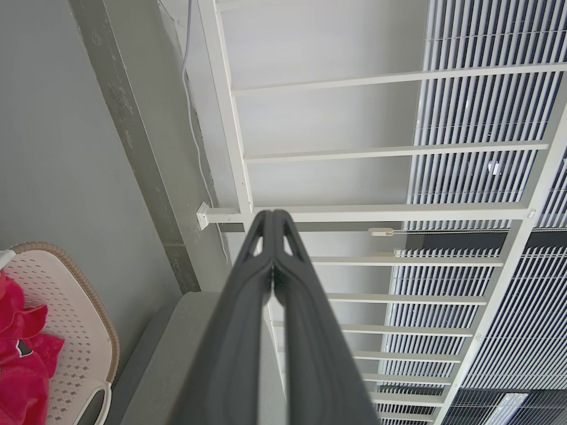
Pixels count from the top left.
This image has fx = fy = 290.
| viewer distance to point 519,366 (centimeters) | 133.4 |
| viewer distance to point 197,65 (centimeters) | 88.2 |
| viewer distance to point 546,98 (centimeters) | 70.3 |
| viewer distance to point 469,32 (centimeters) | 65.9 |
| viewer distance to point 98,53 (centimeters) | 55.0 |
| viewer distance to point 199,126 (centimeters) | 96.0 |
